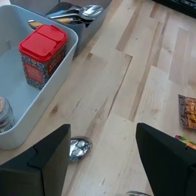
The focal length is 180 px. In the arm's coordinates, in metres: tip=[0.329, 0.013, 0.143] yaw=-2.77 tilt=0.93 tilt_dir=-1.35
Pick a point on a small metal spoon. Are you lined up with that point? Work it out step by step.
Small metal spoon: pixel (78, 148)
Going straight down, the gripper lands at: (74, 174)
Gap right in the image ≈ 0.004 m
Gap up in the image ≈ 0.034 m
Image right, in the arm's axes = (cos(yaw), sin(yaw)) = (cos(-2.77), sin(-2.77)) = (-0.932, -0.363)
Image up, in the arm's axes = (-sin(yaw), cos(yaw)) = (0.363, -0.932)
Move = gap right · image right + gap up · image up = 0.004 · (-0.932, -0.363) + 0.034 · (0.363, -0.932) = (0.009, -0.033) m
Target = tip + move = (0.329, 0.013) + (0.009, -0.033) = (0.338, -0.020) m
Distance to move = √(0.009² + (-0.033)²) = 0.034 m
Lined up (within 0.02 m)? 0.034 ≥ 0.02, so no
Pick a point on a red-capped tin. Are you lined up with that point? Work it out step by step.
Red-capped tin: pixel (42, 54)
Going straight down, the gripper lands at: (74, 174)
Gap right in the image ≈ -0.057 m
Gap up in the image ≈ 0.131 m
Image right, in the arm's axes = (cos(yaw), sin(yaw)) = (cos(-2.77), sin(-2.77)) = (-0.932, -0.363)
Image up, in the arm's axes = (-sin(yaw), cos(yaw)) = (0.363, -0.932)
Move = gap right · image right + gap up · image up = -0.057 · (-0.932, -0.363) + 0.131 · (0.363, -0.932) = (0.101, -0.101) m
Target = tip + move = (0.329, 0.013) + (0.101, -0.101) = (0.430, -0.088) m
Distance to move = √(0.101² + (-0.101)²) = 0.143 m
Lined up (within 0.02 m)? 0.143 ≥ 0.02, so no
